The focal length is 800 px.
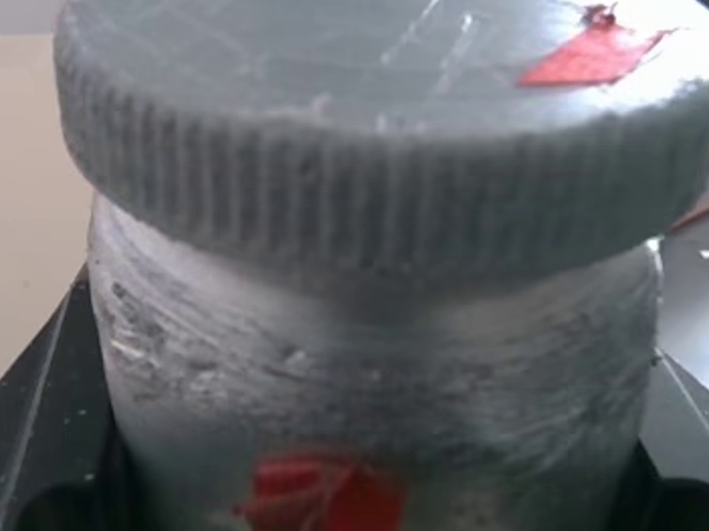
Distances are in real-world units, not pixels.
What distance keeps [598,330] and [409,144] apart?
2.0 centimetres

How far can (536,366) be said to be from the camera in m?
0.06

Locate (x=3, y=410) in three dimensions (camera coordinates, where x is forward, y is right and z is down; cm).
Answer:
(6.3, -2.9, 1.2)

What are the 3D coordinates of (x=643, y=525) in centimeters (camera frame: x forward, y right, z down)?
(6.8, 2.3, 2.1)

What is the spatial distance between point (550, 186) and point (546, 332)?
1.1 cm

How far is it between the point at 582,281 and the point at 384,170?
17 mm

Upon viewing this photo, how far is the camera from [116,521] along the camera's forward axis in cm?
6.2

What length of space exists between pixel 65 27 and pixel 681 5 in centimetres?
5.0

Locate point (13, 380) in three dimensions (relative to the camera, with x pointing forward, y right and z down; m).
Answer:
(0.066, -0.029, 0.010)

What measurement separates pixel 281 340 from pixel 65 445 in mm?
20

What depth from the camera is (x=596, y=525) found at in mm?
69

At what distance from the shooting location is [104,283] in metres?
0.06

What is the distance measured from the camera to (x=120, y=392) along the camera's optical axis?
6.2cm

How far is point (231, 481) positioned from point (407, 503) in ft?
0.04

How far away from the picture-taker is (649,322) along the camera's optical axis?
2.52 inches

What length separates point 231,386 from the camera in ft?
0.18

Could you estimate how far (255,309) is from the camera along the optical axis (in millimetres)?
54

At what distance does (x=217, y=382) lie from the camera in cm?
5.6
